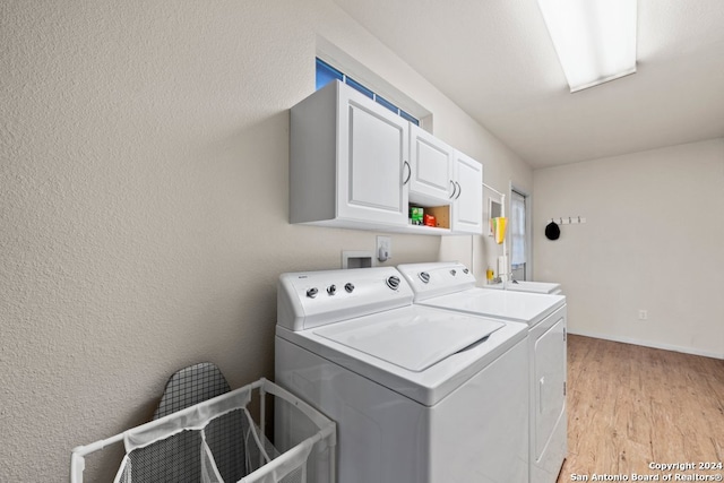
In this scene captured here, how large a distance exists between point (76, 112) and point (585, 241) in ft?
17.0

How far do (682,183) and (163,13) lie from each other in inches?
203

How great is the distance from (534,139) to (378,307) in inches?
125

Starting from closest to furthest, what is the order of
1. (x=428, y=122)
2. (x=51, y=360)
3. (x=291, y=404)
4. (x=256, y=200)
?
(x=51, y=360) → (x=291, y=404) → (x=256, y=200) → (x=428, y=122)

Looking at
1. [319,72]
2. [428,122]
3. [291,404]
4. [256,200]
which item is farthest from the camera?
[428,122]

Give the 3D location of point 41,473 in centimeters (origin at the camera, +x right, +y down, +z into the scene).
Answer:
(-80, 58, 73)

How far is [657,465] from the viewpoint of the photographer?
1.67m

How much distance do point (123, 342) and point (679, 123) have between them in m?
4.61

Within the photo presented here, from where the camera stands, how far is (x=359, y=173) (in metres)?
1.18

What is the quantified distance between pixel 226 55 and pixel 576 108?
9.46 feet

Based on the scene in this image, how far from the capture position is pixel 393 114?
1.34 m

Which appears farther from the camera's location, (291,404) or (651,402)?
(651,402)

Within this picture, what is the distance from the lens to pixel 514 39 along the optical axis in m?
1.78

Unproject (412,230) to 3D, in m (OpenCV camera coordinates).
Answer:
(0.29, -0.07, 1.69)

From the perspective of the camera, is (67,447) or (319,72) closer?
(67,447)

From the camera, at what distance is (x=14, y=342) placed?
2.30 ft

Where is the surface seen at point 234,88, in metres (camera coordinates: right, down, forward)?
(-0.49, -0.58, 1.12)

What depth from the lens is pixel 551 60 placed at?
1974 mm

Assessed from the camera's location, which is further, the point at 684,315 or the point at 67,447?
the point at 684,315

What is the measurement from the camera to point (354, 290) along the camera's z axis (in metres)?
1.23

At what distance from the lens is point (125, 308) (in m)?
0.86

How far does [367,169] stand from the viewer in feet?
3.98

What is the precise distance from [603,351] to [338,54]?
4.28 m
